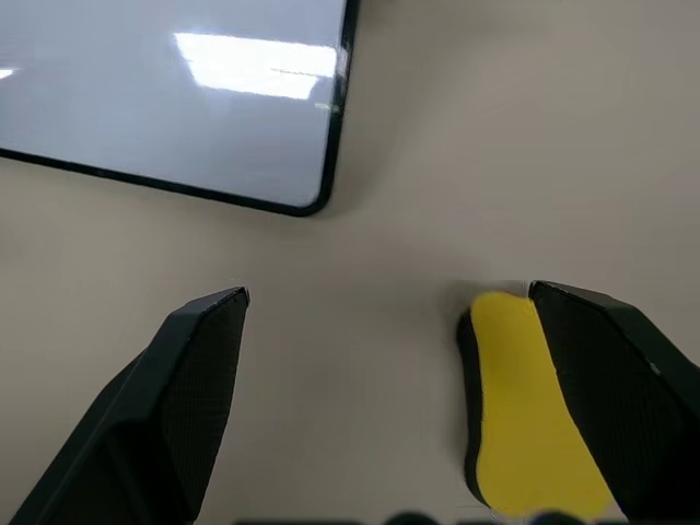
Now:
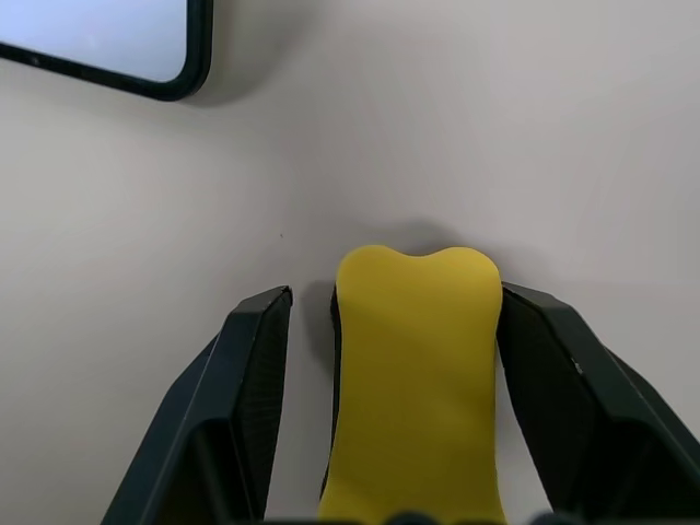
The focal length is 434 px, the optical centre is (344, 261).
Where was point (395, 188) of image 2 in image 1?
[455, 264]
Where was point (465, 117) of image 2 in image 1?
[498, 215]
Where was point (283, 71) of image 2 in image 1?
[376, 192]
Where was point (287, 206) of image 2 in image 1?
[381, 280]
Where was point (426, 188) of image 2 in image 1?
[476, 263]
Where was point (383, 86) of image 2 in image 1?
[442, 198]
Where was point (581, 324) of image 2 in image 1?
on the gripper
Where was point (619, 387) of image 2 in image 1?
on the gripper
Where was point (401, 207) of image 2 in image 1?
[461, 276]
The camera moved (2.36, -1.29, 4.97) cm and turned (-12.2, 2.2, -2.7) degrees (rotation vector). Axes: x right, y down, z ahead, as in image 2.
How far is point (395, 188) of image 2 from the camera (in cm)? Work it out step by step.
In image 1: (455, 264)
Lens distortion: small
With the camera's turn undone = (455, 264) rotated by (12.2, -2.2, 2.7) degrees = (441, 176)
Parallax in x = 441 − 395 = 46 px
Pixels from centre = 441 − 344 = 97 px
Depth = (focal length × move right − pixels from centre × move ahead) / parallax = (434 × 2.36 − 97 × 4.97) / 46 = (1024.24 − 482.09) / 46 = 542.15 / 46 = 11.8 cm
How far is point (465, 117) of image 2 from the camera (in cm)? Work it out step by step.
In image 1: (498, 215)
Lens distortion: small
With the camera's turn undone = (498, 215) rotated by (12.2, -2.2, 2.7) degrees = (490, 127)
Parallax in x = 490 − 465 = 25 px
Pixels from centre = 490 − 344 = 146 px
Depth = (focal length × move right − pixels from centre × move ahead) / parallax = (434 × 2.36 − 146 × 4.97) / 25 = (1024.24 − 725.62) / 25 = 298.62 / 25 = 11.9 cm
